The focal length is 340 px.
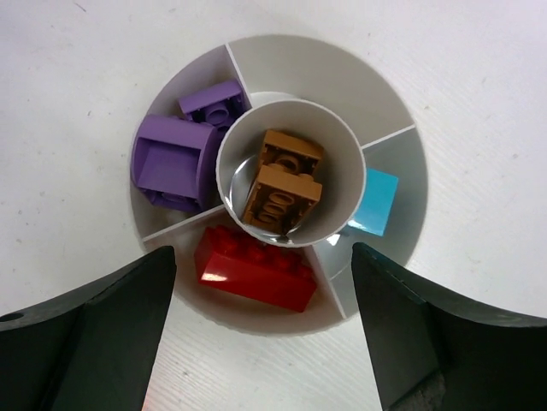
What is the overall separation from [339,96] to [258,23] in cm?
12.4

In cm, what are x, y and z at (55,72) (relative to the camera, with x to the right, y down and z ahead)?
(-16.2, -10.0, 24.6)

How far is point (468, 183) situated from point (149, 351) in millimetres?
266

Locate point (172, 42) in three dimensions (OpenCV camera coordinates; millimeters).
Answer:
(-79, -126, 256)

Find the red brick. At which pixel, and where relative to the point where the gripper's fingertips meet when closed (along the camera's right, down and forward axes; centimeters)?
(257, 268), offset (-0.4, 1.2, 2.5)

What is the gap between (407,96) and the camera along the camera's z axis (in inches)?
10.77

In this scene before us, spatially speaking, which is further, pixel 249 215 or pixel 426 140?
pixel 426 140

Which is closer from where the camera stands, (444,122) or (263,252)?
(263,252)

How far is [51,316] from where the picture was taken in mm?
74

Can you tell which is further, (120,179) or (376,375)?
(120,179)

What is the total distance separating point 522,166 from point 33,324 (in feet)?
1.112

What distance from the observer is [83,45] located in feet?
0.817

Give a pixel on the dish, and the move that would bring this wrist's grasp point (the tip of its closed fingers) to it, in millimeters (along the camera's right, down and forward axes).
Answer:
(299,64), offset (18, -96, 31)

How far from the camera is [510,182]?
0.279m

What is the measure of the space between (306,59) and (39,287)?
0.770 ft

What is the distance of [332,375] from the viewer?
0.836ft

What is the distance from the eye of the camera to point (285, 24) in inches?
10.48

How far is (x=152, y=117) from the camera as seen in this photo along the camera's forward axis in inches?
6.21

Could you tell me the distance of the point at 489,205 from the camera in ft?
0.904
